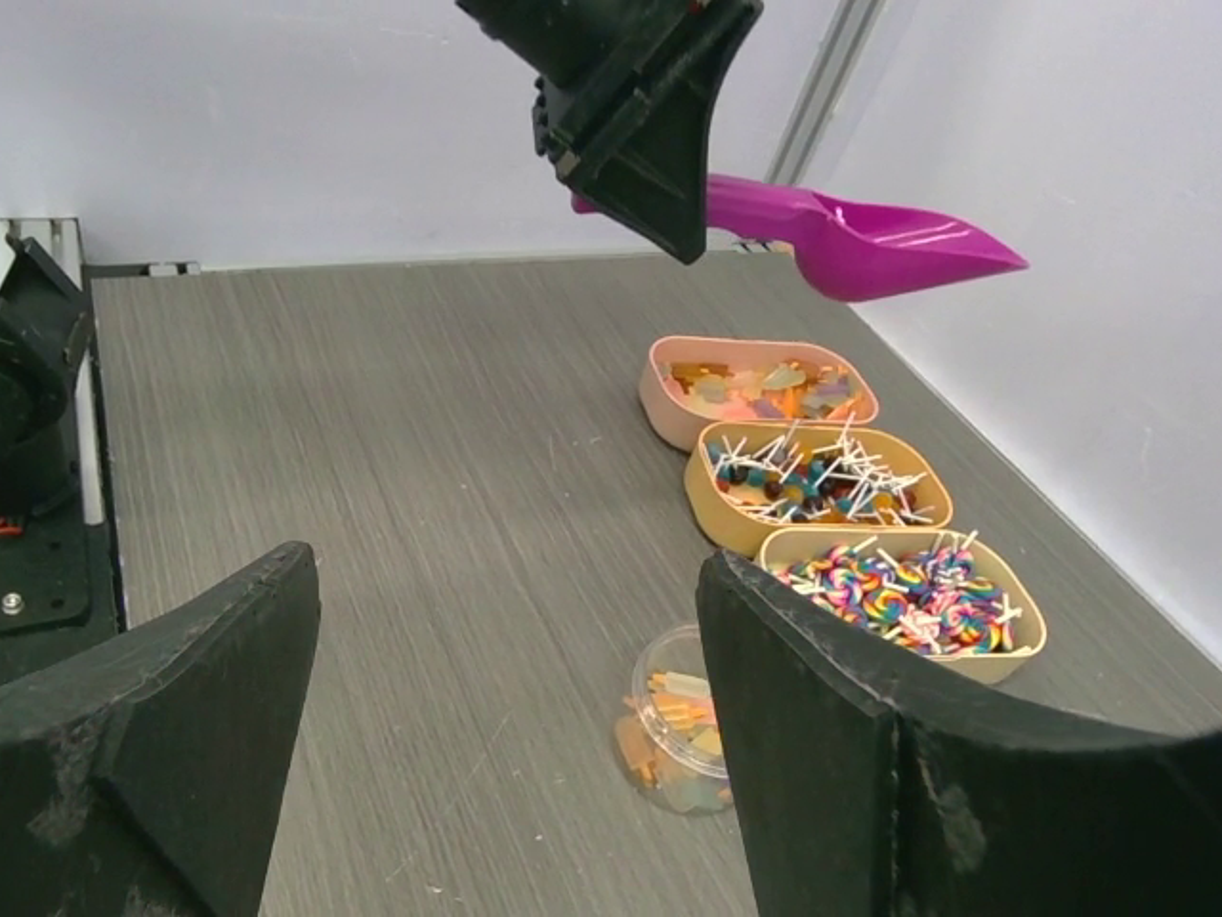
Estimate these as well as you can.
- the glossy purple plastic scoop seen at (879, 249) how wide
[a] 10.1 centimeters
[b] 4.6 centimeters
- [b]
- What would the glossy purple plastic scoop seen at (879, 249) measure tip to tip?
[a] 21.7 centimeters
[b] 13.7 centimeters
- [b]
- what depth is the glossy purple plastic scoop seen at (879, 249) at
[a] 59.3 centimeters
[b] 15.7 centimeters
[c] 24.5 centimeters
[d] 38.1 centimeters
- [d]
